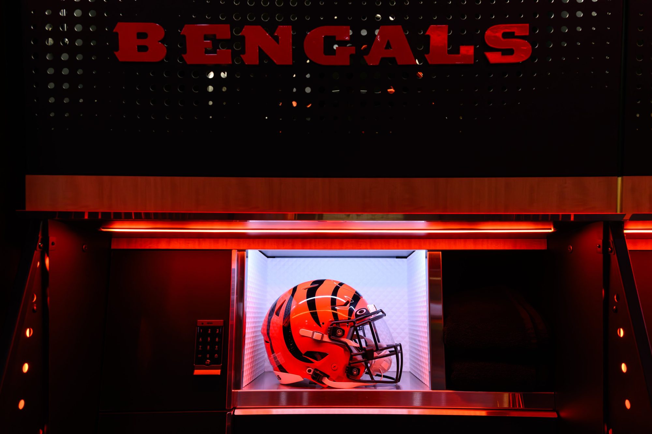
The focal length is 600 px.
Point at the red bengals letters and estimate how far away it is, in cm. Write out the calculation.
Position in the image: (315, 46)
Edge pixels: (120, 42), (530, 46)
Span in pixels = √((530 - 120)² + (46 - 42)²) = 410 px
Physical span ≈ 81.3 cm
Distance from the camera = focal length · physical span / span in pixels = 600 · 81.3 / 410 = 119.0 cm
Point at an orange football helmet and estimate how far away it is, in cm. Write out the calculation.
Position in the image: (330, 337)
Edge pixels: (264, 316), (401, 359)
Span in pixels = √((401 - 264)² + (359 - 316)²) = 144 px
Physical span ≈ 32.5 cm
Distance from the camera = focal length · physical span / span in pixels = 600 · 32.5 / 144 = 135.4 cm
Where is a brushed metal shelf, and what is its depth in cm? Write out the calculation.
Position in the image: (384, 395)
Edge pixels: (235, 393), (553, 400)
Span in pixels = √((553 - 235)² + (400 - 393)²) = 318 px
Physical span ≈ 69.7 cm
Distance from the camera = focal length · physical span / span in pixels = 600 · 69.7 / 318 = 131.5 cm
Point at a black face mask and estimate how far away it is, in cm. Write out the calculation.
Position in the image: (369, 347)
Edge pixels: (351, 319), (392, 384)
Span in pixels = √((392 - 351)² + (384 - 319)²) = 77 px
Physical span ≈ 17.3 cm
Distance from the camera = focal length · physical span / span in pixels = 600 · 17.3 / 77 = 134.8 cm
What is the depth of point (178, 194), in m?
1.167
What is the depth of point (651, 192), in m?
1.151
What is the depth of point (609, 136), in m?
1.162
